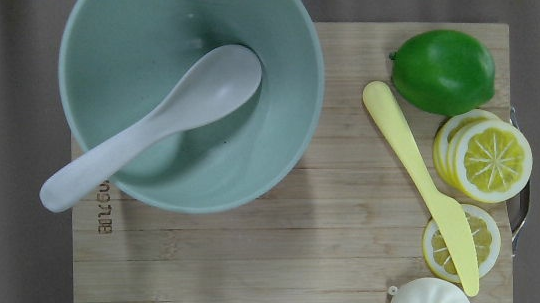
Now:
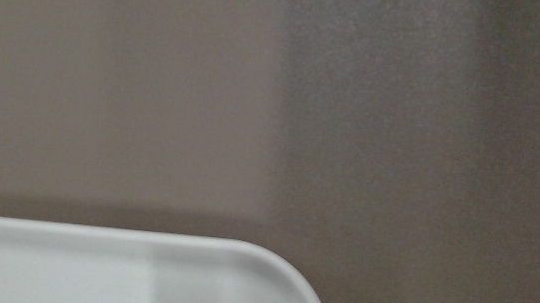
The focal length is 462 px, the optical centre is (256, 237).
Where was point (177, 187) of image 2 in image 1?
out of view
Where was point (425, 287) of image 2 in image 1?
out of view
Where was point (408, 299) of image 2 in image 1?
out of view
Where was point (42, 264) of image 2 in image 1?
out of view
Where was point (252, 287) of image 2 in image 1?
out of view
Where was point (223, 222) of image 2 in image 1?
out of view
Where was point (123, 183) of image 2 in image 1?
out of view
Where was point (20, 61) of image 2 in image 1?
out of view
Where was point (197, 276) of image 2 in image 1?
out of view
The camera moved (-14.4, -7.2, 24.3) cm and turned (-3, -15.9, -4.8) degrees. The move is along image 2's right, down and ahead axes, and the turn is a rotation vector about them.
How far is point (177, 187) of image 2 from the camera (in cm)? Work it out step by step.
Match in image 1: out of view, so can't triangulate
Estimated depth ≈ 16.3 cm
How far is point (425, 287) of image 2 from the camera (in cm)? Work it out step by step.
Match in image 1: out of view, so can't triangulate
Estimated depth ≈ 14.4 cm
